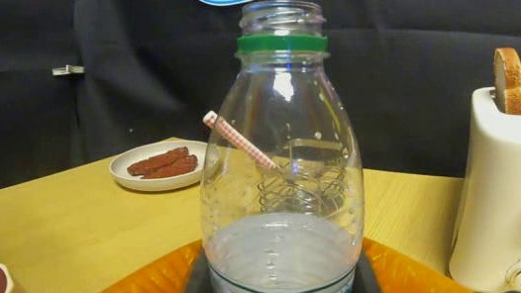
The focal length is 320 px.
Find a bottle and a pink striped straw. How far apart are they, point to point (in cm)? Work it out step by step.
Bottle: pixel (282, 213), depth ≈ 9.2 cm
Pink striped straw: pixel (221, 127), depth ≈ 10.1 cm
Gap in the image plane ≈ 3.5 cm
Depth gap = 10.1 − 9.2 = 0.9 cm
Straight-line distance = √(gap in the image plane² + depth gap²) = √(3.5² + 0.9²) = 3.6 cm
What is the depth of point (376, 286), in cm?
9.3
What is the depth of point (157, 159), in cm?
56.6
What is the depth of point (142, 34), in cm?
84.2
